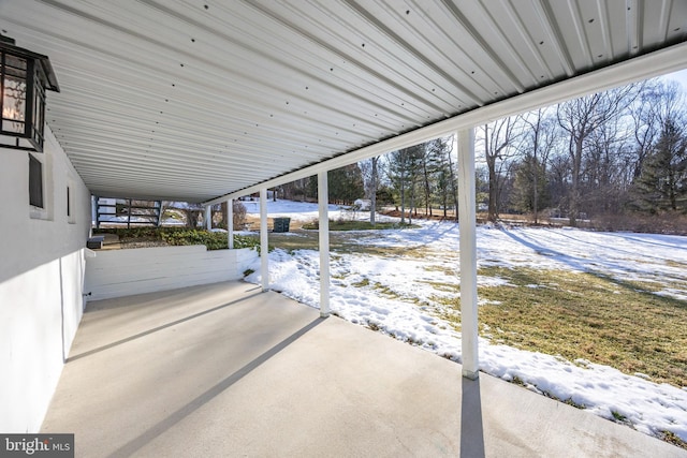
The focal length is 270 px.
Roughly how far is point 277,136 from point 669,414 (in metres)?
3.46

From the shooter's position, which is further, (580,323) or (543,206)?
(543,206)

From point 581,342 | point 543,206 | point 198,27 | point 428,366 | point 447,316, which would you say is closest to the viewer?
point 198,27

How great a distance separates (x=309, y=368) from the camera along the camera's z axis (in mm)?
2369

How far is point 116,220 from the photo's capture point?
8.60 m

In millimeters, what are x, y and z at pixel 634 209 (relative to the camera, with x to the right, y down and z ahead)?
(8320, -552, 7598)

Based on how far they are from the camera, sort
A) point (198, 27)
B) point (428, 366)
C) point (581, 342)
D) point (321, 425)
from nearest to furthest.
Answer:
1. point (198, 27)
2. point (321, 425)
3. point (428, 366)
4. point (581, 342)

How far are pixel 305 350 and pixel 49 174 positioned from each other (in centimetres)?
276

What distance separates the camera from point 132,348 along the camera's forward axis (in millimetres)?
2807

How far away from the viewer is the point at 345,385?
212 cm

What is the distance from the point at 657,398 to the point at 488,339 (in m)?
1.19

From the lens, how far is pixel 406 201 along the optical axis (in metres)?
15.6

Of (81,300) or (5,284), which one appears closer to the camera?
(5,284)

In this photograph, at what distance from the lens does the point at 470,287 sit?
7.08 ft

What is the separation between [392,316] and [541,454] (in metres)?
2.08

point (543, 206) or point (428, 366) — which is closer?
point (428, 366)

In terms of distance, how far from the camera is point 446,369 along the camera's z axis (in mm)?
2301

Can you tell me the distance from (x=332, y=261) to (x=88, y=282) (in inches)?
192

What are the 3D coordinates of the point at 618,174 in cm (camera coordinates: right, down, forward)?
(843, -168, 815)

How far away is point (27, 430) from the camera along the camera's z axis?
1.48 metres

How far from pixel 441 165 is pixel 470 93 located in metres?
14.1

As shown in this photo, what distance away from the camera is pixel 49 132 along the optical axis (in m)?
2.22

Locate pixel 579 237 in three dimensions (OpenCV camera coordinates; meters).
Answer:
(7.46, 0.27, 8.42)
